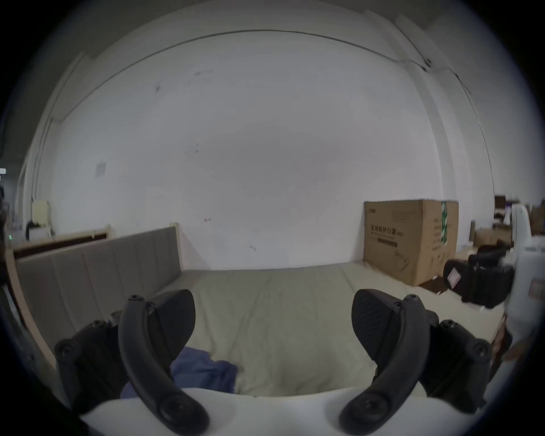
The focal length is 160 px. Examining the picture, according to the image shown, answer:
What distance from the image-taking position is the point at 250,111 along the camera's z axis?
1116 millimetres

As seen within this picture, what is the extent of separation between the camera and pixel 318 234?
120.8 centimetres

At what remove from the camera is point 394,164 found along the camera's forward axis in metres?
1.194

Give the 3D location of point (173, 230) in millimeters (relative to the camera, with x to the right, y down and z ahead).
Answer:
(-730, 89, 1038)

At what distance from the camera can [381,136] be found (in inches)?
45.94

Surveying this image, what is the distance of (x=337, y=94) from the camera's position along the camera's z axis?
3.690 ft

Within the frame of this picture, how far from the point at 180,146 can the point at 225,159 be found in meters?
0.432

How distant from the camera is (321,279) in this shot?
94.9cm

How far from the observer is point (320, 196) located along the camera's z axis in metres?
1.190

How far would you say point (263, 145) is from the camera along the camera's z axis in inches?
44.97

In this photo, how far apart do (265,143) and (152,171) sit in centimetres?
99.0

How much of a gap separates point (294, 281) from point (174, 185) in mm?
1140

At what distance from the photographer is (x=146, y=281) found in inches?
25.89

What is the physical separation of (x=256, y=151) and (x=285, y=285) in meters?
0.950

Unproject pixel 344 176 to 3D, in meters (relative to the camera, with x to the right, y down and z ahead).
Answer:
(0.571, -0.337, 1.187)

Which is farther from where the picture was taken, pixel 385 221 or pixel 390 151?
pixel 390 151

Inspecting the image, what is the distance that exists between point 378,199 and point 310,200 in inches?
25.06

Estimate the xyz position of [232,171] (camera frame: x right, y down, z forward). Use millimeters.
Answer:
(-303, -355, 1144)

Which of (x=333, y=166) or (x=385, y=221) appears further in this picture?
(x=333, y=166)

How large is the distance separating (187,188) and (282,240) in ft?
2.749
